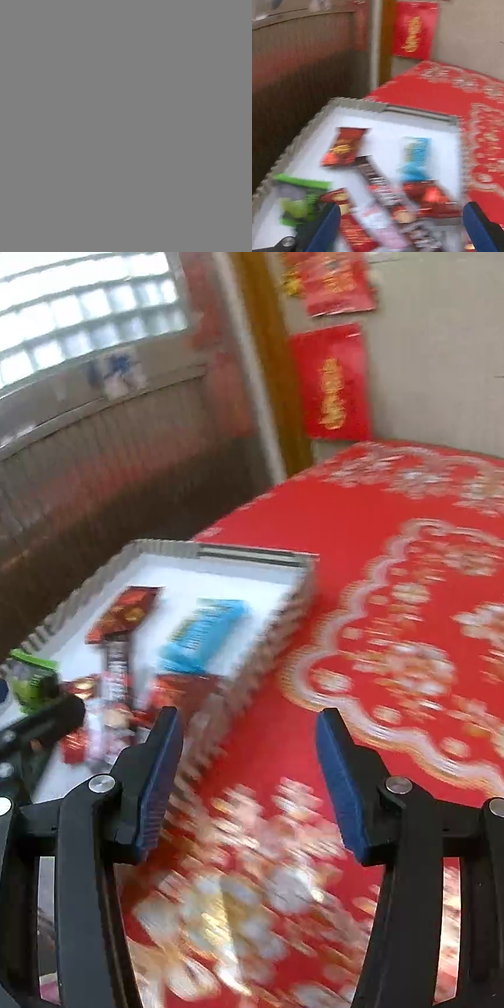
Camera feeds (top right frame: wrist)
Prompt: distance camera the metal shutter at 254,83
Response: 35.6 cm or so.

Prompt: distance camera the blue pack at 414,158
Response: 22.2 cm or so.

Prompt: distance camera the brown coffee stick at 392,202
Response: 16.8 cm or so.

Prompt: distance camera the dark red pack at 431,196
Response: 16.4 cm or so.

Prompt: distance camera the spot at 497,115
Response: 37.1 cm or so.

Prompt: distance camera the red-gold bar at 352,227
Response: 16.4 cm or so.

